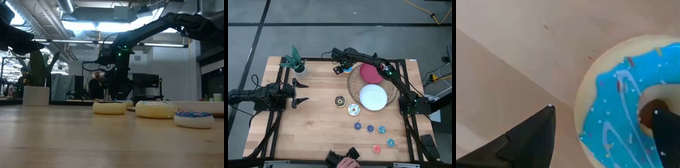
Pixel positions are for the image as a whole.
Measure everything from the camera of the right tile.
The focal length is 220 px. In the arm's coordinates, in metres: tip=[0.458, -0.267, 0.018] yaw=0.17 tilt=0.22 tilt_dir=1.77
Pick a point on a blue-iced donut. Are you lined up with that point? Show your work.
Blue-iced donut: at (622, 107)
Spot straight below the gripper: (607, 120)
Error right in the picture ≈ 0.006 m
Error up in the picture ≈ 0.007 m
Picture right, in the arm's axes = (cos(yaw), sin(yaw)) = (cos(0.17), sin(0.17)) = (0.986, 0.169)
Picture up, in the arm's axes = (-sin(yaw), cos(yaw)) = (-0.169, 0.986)
Move = error right × picture right + error up × picture up = 0.006 × (0.986, 0.169) + 0.007 × (-0.169, 0.986) = (0.005, 0.008) m
Goal = tip + move = (0.458, -0.267) + (0.005, 0.008) = (0.463, -0.259) m
Distance to move = √(0.005² + 0.008²) = 0.009 m
Lined up (within 0.02 m)? 0.009 < 0.02, so yes
